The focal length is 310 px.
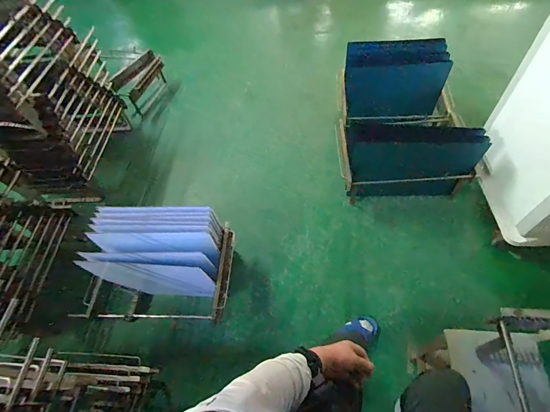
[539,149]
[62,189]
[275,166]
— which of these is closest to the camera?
[539,149]

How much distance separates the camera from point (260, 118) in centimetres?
243.6

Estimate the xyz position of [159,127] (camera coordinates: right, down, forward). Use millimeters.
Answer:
(-841, -578, 2309)

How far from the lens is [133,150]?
6.708 ft

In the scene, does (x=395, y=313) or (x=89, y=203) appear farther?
(x=89, y=203)

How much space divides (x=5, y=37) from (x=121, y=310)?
1.296m

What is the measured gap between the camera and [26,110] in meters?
1.454

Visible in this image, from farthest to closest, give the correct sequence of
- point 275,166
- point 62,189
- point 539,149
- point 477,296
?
1. point 275,166
2. point 62,189
3. point 477,296
4. point 539,149

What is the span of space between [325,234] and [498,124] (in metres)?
1.014

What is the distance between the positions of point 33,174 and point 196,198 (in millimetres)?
788

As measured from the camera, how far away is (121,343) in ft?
4.475

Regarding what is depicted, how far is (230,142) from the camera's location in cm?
228.4

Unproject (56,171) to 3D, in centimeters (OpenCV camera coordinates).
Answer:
(-107.2, -17.2, 158.1)

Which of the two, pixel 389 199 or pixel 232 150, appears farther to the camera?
pixel 232 150

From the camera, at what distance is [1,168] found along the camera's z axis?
126.5 centimetres

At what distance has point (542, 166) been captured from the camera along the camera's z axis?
1.249 metres

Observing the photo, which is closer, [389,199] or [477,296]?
[477,296]

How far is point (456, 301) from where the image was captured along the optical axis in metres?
1.394

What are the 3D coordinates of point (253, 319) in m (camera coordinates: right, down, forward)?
(-0.095, 0.528, 1.439)

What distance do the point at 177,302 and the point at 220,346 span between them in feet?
0.982

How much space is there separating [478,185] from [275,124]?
1.415m

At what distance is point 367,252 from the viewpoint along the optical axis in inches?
63.23

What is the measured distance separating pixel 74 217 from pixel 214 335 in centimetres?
97.3
